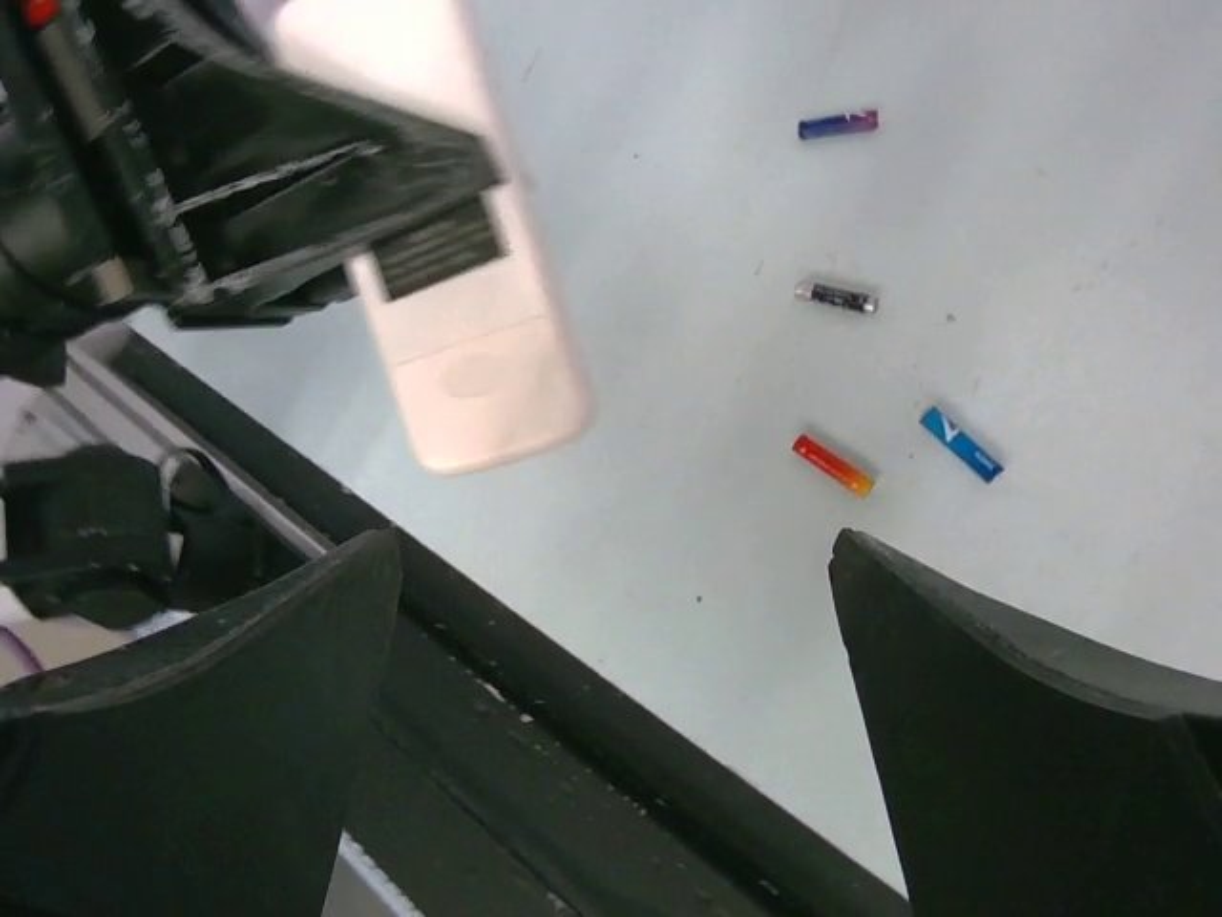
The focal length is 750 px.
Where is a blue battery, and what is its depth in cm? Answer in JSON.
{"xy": [936, 421], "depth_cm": 35.3}
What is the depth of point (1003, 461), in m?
0.346
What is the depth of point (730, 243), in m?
0.427
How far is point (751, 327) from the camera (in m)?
0.410
